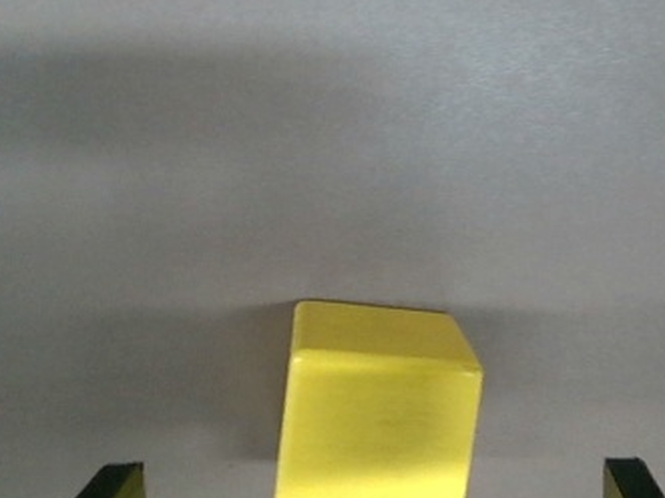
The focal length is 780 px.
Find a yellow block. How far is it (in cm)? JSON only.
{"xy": [378, 422], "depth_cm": 20.0}
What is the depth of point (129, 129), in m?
0.227
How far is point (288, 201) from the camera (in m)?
0.236
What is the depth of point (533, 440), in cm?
25.9
